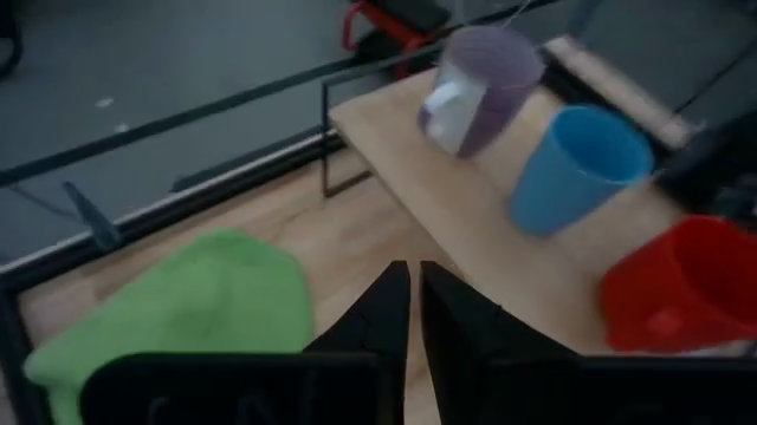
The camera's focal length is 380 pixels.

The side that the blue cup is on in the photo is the right.
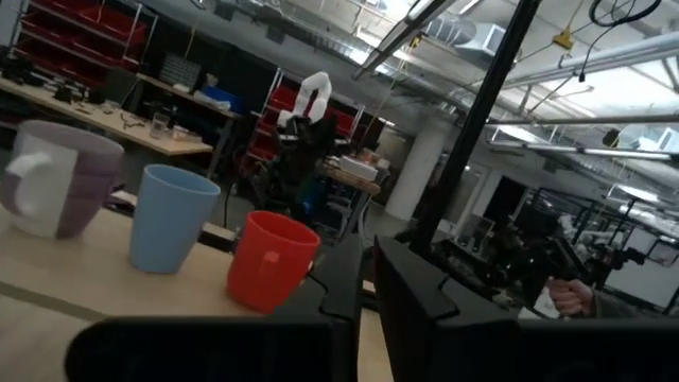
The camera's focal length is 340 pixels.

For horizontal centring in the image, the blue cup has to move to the right.
